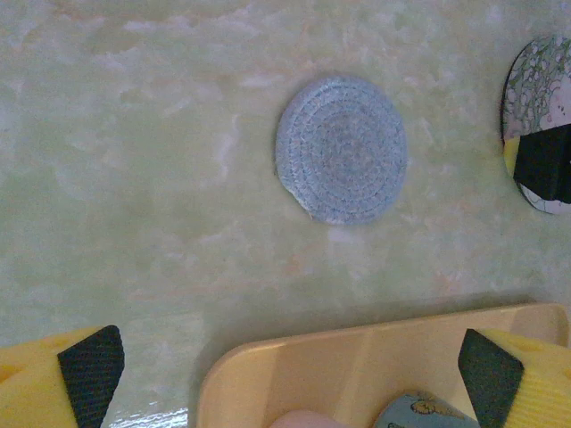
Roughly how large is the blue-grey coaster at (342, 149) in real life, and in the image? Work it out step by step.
Real span ≈ 10.4 cm
Edge pixels: (341, 75), (341, 224)
Span in the image = 224 - 75 = 149 px
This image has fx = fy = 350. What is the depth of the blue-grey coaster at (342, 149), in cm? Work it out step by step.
Depth = focal length * real span / span in the image = 350 * 10.4 / 149 = 24.4 cm
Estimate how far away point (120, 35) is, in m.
0.19
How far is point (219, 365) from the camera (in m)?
0.21
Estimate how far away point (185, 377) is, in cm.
21.2
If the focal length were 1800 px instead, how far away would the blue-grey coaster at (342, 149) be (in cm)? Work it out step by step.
Depth = focal length * real span / span in the image = 1800 * 10.4 / 149 = 125.6 cm
